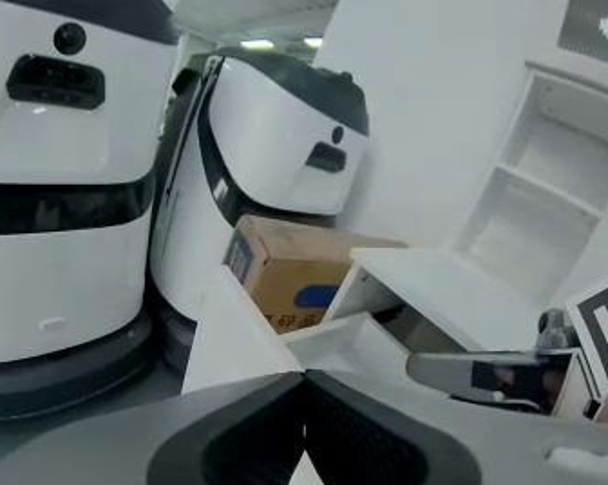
Prompt: Range to the spot at 380,142? (Unit: centimetres)
Response: The distance between the camera and the spot at 380,142 comes out to 104.1 cm.

Prompt: Range to the spot at 95,395? (Unit: centimetres)
Response: The distance between the camera and the spot at 95,395 comes out to 59.6 cm.

Prompt: Range to the spot at 212,411? (Unit: centimetres)
Response: The distance between the camera and the spot at 212,411 comes out to 7.4 cm.

Prompt: Range to the spot at 219,375? (Unit: centimetres)
Response: The distance between the camera and the spot at 219,375 comes out to 24.1 cm.

Prompt: Range to the spot at 315,189? (Unit: centimetres)
Response: The distance between the camera and the spot at 315,189 comes out to 81.1 cm.

Prompt: Range to the spot at 263,268? (Unit: centimetres)
Response: The distance between the camera and the spot at 263,268 comes out to 46.2 cm.

